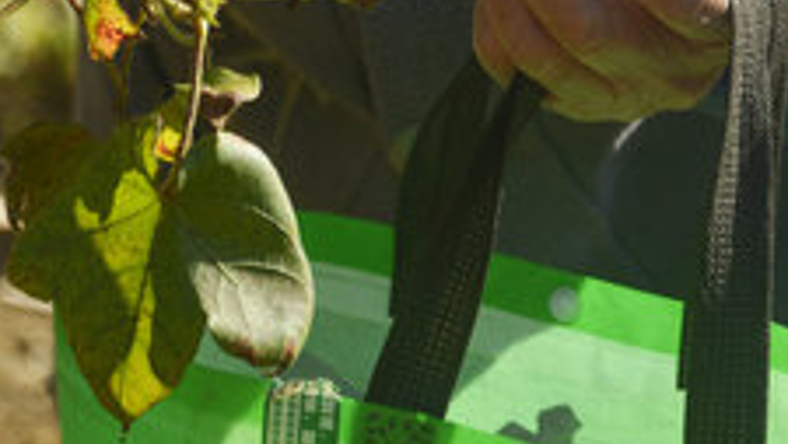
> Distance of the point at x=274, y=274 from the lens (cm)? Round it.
105 centimeters.
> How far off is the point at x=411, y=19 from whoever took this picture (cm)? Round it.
146 centimeters.
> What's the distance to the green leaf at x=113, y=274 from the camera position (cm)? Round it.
105 centimeters.
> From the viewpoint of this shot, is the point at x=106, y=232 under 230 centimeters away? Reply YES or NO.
YES.
